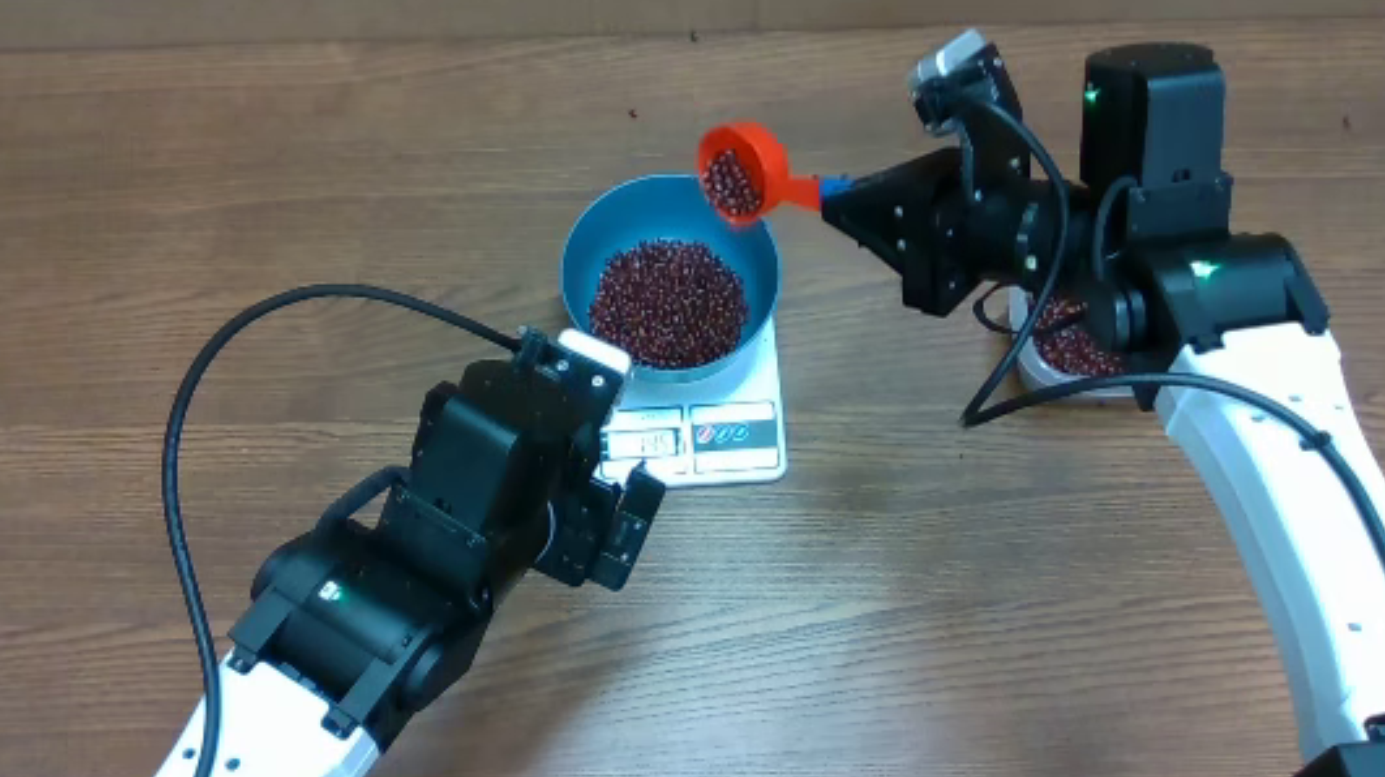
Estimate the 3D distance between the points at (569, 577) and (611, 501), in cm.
5.2
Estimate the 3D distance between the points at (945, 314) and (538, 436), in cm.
26.7
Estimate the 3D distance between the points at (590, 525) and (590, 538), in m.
0.008
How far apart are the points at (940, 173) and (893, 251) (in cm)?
5.9
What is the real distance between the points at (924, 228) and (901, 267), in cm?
7.0
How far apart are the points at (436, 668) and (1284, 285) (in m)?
0.40
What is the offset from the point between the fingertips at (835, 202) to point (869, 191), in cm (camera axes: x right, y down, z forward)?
1.4, 0.2, -3.8
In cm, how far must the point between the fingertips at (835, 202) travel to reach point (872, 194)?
4.2
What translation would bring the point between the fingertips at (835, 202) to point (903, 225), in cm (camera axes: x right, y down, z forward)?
3.8, 1.7, -1.4
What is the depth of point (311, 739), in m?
0.45
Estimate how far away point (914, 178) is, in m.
0.66
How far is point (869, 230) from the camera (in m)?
0.71
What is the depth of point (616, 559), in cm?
65.8
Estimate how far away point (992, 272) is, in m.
0.65
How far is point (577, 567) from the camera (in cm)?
64.2
